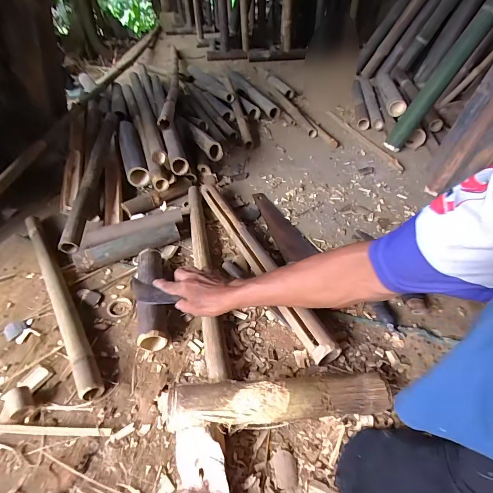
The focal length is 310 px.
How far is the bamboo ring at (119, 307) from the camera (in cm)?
69.7
